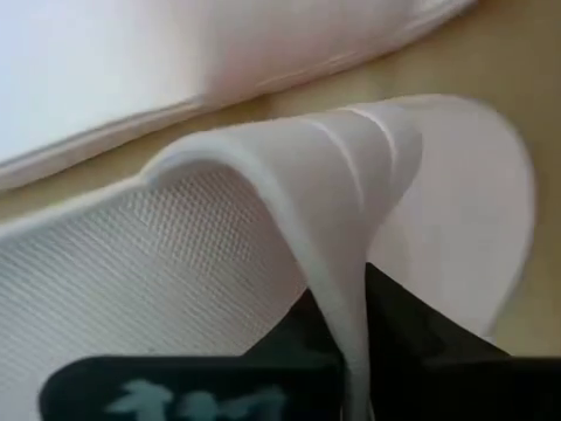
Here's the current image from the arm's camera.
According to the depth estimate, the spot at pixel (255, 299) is 12.7 cm from the camera.
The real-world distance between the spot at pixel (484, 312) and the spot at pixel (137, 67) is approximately 17.0 cm.
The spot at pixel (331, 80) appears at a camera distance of 15.8 cm.
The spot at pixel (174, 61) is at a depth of 14.0 cm.
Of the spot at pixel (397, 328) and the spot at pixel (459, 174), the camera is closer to the spot at pixel (397, 328).
